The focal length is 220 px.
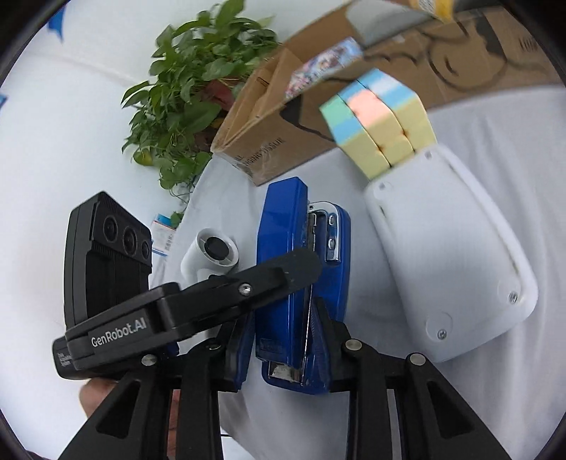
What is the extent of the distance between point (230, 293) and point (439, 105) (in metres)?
0.225

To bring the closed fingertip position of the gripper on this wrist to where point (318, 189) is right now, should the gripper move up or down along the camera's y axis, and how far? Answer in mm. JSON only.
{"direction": "up", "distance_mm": 91}

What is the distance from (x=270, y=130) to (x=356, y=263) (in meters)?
0.164

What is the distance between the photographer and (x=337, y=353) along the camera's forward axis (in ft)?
0.243

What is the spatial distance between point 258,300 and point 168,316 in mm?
34

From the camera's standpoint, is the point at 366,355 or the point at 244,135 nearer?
the point at 366,355

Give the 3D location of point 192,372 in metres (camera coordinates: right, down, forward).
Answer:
(-0.031, 0.044, 0.061)

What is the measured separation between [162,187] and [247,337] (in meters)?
0.747

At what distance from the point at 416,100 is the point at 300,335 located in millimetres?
163

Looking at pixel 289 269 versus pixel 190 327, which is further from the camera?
pixel 289 269

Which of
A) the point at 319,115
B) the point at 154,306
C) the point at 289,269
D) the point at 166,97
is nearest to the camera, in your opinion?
the point at 154,306

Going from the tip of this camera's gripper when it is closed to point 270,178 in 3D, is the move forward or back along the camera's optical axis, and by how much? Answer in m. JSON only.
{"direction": "forward", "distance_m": 0.163}

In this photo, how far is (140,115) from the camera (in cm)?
53.3

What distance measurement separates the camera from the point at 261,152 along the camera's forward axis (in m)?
0.248

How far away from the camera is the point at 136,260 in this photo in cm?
10.8

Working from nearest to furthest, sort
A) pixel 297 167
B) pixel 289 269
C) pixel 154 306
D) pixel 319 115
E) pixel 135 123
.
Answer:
pixel 154 306 < pixel 289 269 < pixel 319 115 < pixel 297 167 < pixel 135 123

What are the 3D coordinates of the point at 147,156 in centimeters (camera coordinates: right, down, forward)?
(-47.4, -30.2, 61.0)

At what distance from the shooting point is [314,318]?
0.101m

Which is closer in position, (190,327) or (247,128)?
(190,327)

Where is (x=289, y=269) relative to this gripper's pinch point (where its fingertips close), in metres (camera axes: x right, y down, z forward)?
(0.001, -0.026, -0.040)

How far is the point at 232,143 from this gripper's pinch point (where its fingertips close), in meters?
0.201

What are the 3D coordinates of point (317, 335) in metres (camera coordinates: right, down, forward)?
(0.015, 0.042, 0.091)

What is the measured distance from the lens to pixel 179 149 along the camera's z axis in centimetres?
56.9

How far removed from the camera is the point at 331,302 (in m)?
0.127

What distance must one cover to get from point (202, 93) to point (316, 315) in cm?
55.4

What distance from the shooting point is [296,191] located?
125 millimetres

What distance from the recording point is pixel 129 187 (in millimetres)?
617
